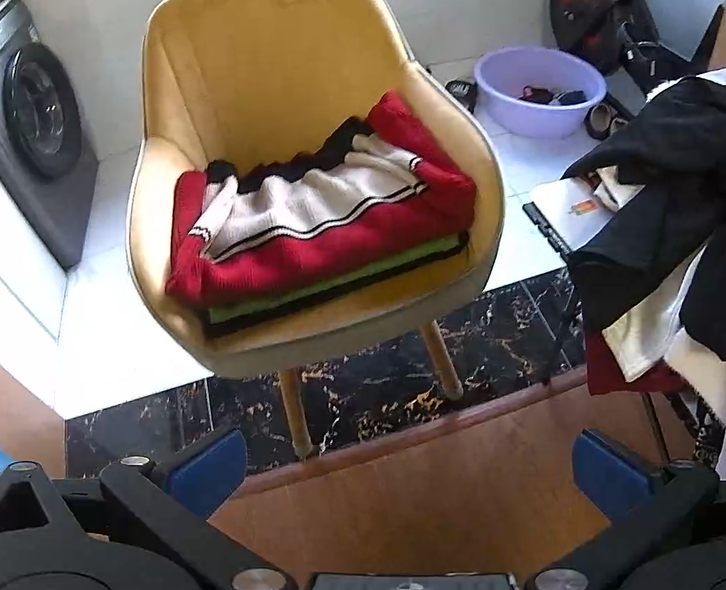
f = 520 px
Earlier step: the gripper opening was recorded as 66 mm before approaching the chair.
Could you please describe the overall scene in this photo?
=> A padded chair holding a stack of folded knitwear stands in the middle, at a doorway between a wooden floor and a room with pale tiles. A front-loading washing machine is on the left, while a round tub sits on the floor at the back and a pile of clothes hangs over a support on the right. Two dark gripper arms with blue pads reach in from the bottom corners.
Give the depth of the washing machine at pixel [19, 122] relative to the camera. Roughly is fine.
=> 1146 mm
Is it the yellow chair at pixel [261, 32] or pixel [46, 432] that's closer to the camera?
=> The yellow chair at pixel [261, 32]
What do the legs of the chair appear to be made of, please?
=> The chair legs appear to be made of wood.
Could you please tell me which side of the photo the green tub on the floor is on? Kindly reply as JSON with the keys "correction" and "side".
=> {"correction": "The tub on the floor is light purple, not green.", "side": "right"}
What is the direct line distance between the point at pixel [615, 4] and the purple basin at pixel [539, 91]? Roughly is fine.
=> 466 mm
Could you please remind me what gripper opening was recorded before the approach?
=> It was 66 mm.
